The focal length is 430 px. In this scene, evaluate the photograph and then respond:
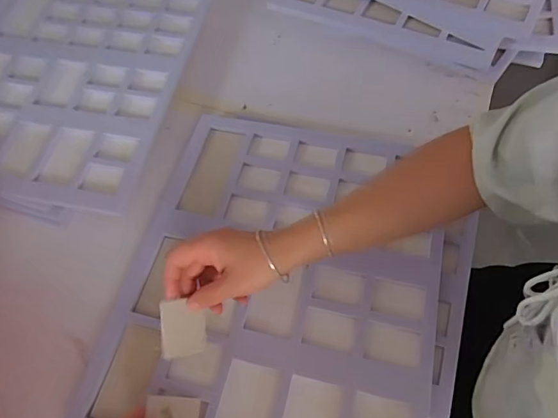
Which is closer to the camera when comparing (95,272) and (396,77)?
(95,272)

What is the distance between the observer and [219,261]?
1.301 ft

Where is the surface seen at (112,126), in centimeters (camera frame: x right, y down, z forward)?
(-23.0, -11.5, 59.1)

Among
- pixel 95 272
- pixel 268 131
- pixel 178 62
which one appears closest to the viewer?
pixel 95 272

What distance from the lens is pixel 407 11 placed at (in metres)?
0.61

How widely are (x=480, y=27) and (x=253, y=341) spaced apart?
512 millimetres

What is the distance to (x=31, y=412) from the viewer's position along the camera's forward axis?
45.8 centimetres

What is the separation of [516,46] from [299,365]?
20.42 inches

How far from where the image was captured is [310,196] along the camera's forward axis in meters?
0.55

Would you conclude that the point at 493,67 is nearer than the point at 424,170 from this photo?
No

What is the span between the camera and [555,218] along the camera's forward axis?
1.169 feet

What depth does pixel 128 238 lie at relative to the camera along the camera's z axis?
0.53m

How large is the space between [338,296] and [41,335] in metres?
0.35

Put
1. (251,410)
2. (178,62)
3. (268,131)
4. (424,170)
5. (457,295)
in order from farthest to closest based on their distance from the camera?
(178,62) → (268,131) → (457,295) → (251,410) → (424,170)

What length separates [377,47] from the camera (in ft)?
2.08

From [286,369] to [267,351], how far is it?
2.6cm

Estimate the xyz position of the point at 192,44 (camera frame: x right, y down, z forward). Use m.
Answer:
(-0.137, -0.260, 0.672)

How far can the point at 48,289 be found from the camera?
519mm

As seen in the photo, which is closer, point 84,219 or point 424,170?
point 424,170

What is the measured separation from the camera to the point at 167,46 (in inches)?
25.97

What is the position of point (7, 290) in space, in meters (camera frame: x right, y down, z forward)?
(-0.334, 0.100, 0.524)

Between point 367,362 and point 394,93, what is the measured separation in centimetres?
37.8

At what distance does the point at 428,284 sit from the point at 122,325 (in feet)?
1.17
